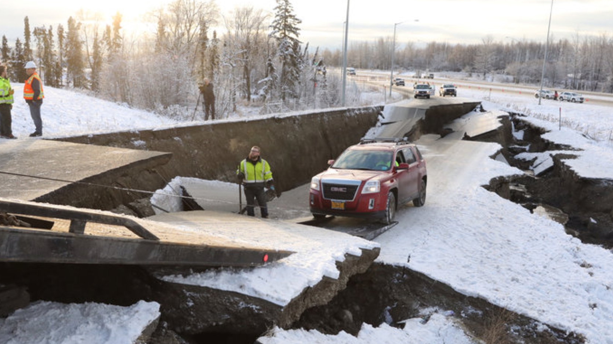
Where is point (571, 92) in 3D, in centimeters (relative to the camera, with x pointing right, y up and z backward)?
(3932, 1186, -7100)

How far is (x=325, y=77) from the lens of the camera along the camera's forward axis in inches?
2847

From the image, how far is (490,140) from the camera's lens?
28.9 m

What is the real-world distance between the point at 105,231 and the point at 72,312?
0.87 m

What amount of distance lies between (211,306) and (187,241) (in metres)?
0.83

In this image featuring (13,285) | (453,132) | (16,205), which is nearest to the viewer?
(16,205)

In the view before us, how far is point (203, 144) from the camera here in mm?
14069

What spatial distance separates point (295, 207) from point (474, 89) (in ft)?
233

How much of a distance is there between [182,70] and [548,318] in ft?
125

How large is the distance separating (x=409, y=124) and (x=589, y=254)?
17.7 m

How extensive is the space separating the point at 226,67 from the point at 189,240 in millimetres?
63228

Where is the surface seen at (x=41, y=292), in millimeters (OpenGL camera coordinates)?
(-2812, -1285, -5157)

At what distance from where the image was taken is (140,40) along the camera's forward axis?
74171 millimetres

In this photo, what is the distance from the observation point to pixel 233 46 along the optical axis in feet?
231

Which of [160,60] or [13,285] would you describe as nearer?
[13,285]

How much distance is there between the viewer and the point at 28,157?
8373 mm

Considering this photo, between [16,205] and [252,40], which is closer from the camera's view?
[16,205]

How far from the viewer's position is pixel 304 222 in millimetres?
11857

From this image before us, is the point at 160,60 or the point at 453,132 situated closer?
the point at 453,132

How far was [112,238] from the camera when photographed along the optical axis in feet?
14.5

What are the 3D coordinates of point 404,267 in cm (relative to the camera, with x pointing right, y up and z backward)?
(188, -183, -922)

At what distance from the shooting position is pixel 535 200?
812 inches

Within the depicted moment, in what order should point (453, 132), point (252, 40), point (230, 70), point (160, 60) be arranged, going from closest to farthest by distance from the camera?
point (453, 132) → point (160, 60) → point (230, 70) → point (252, 40)
